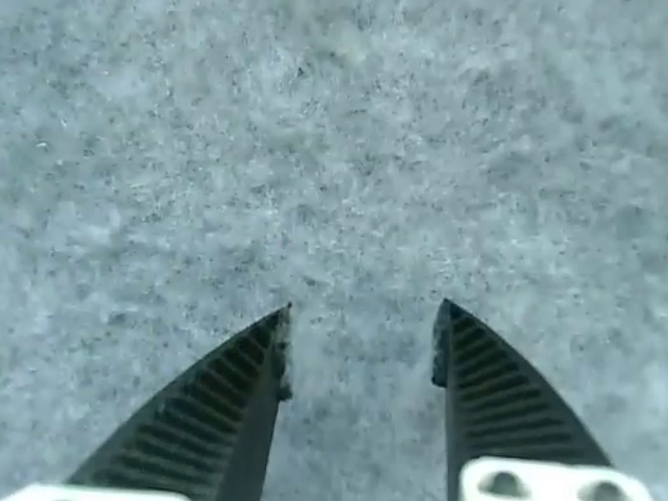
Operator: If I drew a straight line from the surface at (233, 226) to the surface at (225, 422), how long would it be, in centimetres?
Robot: 5.5
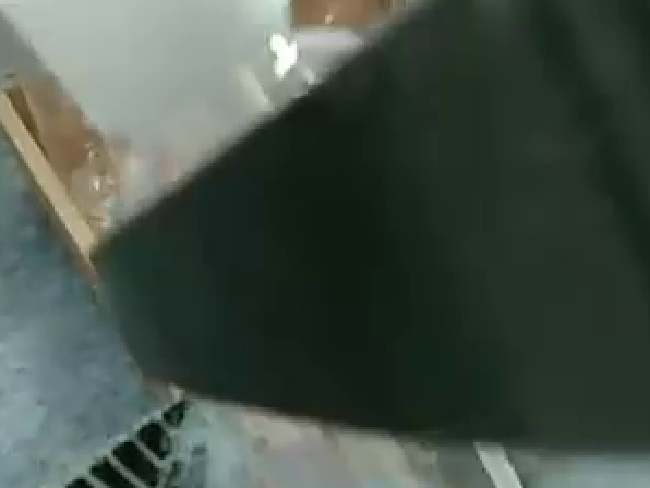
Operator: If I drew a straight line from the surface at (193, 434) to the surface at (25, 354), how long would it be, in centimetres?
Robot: 17.5
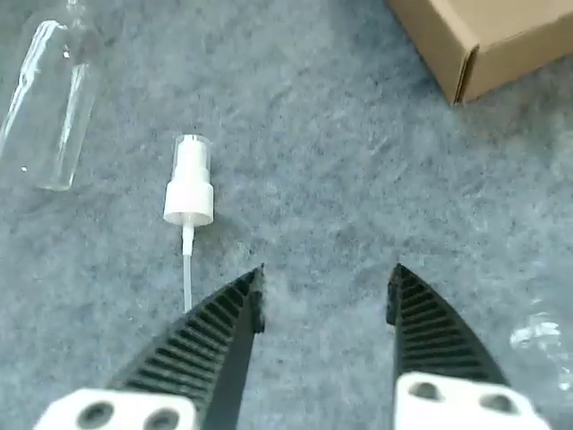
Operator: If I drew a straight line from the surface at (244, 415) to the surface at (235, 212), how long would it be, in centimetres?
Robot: 9.0
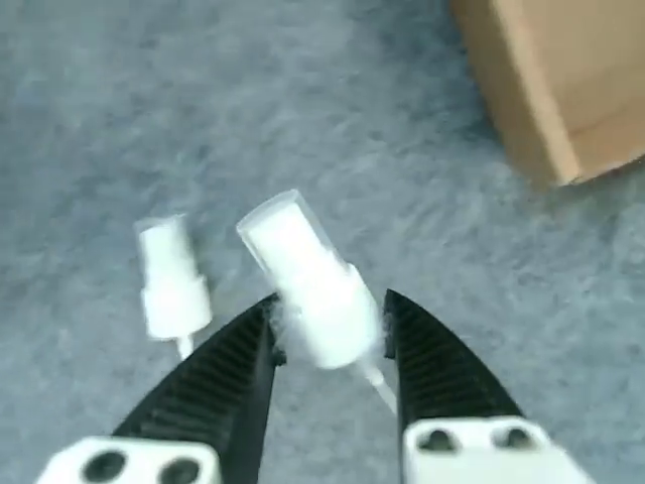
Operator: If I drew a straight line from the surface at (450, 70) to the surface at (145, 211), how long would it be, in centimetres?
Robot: 11.8
